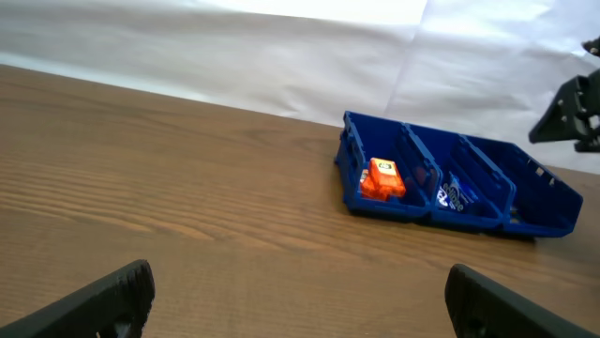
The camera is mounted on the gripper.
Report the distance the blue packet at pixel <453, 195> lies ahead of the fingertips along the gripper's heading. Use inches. 13
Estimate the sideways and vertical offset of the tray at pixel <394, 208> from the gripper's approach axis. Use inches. right: 4 and down: 6
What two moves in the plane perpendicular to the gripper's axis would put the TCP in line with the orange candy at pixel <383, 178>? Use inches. right: 4 and down: 5
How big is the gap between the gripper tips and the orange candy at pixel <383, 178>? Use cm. 33
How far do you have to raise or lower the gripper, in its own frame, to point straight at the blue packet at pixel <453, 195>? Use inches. down: 6
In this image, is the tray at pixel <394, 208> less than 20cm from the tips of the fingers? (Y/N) N
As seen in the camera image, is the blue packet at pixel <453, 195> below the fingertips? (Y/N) N
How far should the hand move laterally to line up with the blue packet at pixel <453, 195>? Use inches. right: 8
